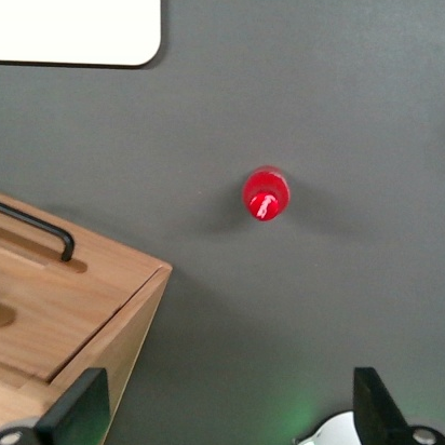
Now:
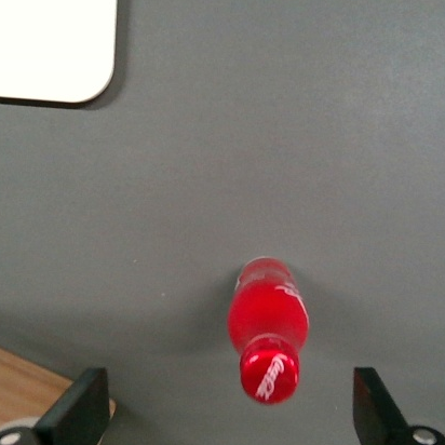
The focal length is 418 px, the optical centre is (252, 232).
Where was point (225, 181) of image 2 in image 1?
[237, 115]
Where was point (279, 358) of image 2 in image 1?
[269, 196]
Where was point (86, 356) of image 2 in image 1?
[151, 236]
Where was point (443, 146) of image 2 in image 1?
[384, 84]
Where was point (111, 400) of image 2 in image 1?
[169, 263]
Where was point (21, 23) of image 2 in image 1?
[95, 11]
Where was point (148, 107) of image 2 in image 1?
[184, 66]
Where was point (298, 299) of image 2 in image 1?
[283, 180]
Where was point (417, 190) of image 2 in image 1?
[367, 116]
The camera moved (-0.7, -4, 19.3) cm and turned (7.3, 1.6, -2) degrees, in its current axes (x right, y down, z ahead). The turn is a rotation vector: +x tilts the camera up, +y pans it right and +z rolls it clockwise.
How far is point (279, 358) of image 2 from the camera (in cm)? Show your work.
Match in image 1: (269, 196)
Lens distortion: small
Corrected for the turn = (269, 196) rotated by (-7.3, -1.6, 2) degrees = (258, 250)
Disparity in y = 250 − 358 = -108 px
Pixels from centre = 250 − 232 = 18 px
Depth = (focal length × move down − pixels from centre × move ahead) ÷ disparity = (418 × (-4) − 18 × 19.3) ÷ (-108) = (-1672 − 347.4) ÷ (-108) = -2019.4 ÷ (-108) = 18.7 cm
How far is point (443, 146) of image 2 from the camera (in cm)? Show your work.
Match in image 1: (384, 84)
Lens distortion: small
Corrected for the turn = (384, 84) rotated by (-7.3, -1.6, 2) degrees = (371, 147)
Disparity in x = 371 − 443 = -72 px
Pixels from centre = 371 − 252 = 119 px
Depth = (focal length × move right − pixels from centre × move ahead) ÷ disparity = (418 × (-0.7) − 119 × 19.3) ÷ (-72) = (-292.6 − 2296.7) ÷ (-72) = -2589.3 ÷ (-72) = 36.0 cm
